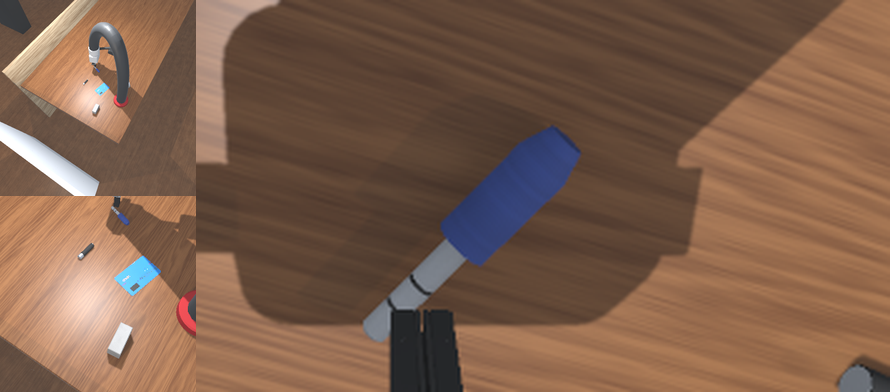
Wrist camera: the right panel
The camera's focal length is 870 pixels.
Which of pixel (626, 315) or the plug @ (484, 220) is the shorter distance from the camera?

plug @ (484, 220)

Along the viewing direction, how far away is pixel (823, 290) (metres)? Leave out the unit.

0.22

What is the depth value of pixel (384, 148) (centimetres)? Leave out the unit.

18

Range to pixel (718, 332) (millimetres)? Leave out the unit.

219

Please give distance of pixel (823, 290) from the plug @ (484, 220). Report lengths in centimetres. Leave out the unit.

9

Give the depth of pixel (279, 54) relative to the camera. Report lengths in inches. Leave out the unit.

7

